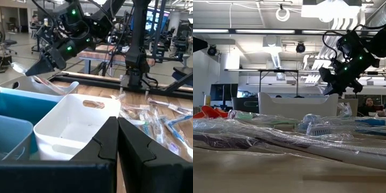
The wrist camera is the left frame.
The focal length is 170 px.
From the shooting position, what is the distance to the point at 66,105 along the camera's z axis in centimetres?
43.5

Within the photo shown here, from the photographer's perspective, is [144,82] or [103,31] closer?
[103,31]

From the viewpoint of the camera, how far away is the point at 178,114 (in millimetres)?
563

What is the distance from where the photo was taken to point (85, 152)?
0.210 ft

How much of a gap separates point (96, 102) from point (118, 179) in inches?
8.10

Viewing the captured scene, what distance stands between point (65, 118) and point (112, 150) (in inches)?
15.02

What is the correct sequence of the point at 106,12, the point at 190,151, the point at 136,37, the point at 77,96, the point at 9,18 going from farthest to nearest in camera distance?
the point at 9,18, the point at 136,37, the point at 106,12, the point at 77,96, the point at 190,151

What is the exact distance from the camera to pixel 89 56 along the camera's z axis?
1.740 metres

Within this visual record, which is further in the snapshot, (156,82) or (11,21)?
(11,21)

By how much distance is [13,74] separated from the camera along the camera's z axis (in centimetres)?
375.5

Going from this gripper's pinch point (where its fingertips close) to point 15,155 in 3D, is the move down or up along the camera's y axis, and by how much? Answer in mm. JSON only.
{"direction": "down", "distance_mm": 67}

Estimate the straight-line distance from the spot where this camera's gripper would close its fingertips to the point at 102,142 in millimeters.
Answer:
40

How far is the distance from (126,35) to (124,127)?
5.939 feet

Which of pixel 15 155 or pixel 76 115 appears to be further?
pixel 76 115

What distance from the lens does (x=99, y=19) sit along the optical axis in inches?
19.34

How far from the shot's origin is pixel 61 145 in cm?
27.2

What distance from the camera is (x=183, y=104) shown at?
63.9 centimetres

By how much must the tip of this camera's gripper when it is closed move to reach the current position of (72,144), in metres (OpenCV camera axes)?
(-0.050, 0.055, 0.159)

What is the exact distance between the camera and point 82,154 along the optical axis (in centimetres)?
6.3

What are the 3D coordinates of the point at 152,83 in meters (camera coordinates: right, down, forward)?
(0.247, -0.058, 0.759)

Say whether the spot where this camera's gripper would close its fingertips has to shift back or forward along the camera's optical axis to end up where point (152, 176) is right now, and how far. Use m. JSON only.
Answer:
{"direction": "back", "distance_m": 0.059}

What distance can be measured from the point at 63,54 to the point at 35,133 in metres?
0.258

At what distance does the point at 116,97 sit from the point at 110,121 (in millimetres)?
573

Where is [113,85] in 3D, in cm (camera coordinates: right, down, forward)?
(7.5, -4.9, 77.1)

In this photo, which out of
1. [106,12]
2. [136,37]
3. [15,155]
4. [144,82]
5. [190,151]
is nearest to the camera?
[15,155]

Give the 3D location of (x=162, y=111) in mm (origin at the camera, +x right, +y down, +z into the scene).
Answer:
(219, 51, 571)

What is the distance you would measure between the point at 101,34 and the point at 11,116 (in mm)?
343
